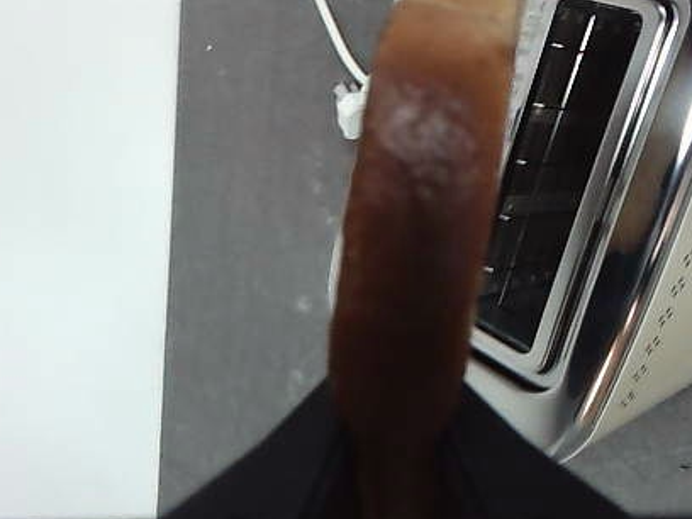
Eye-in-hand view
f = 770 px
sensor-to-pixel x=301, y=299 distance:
68.2cm
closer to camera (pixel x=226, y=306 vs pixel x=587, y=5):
pixel x=587, y=5
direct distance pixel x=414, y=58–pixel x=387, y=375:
3.7cm
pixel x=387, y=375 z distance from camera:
9.3cm
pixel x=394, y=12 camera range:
8.8cm
